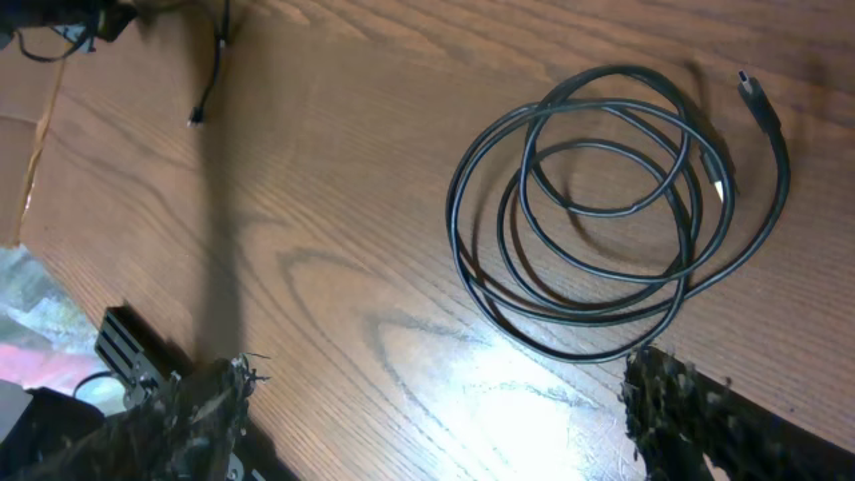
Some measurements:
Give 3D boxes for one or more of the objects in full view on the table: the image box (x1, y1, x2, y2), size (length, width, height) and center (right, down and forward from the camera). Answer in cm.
1. black USB cable: [446, 65, 790, 363]; [18.9, 18.6, 1.7]; [10.1, -1.7, 26.8] cm

